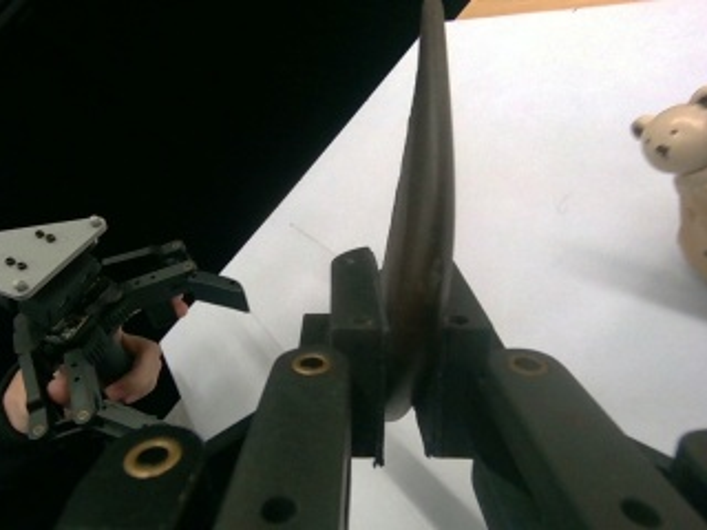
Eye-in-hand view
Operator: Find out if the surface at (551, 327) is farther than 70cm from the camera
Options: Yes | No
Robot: No
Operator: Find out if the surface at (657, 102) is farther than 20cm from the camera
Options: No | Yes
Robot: Yes
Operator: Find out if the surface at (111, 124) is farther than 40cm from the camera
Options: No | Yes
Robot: Yes
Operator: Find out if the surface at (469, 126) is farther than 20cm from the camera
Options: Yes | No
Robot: Yes
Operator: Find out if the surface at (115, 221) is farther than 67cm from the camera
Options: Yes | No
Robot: Yes
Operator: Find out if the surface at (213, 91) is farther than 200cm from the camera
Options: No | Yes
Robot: No
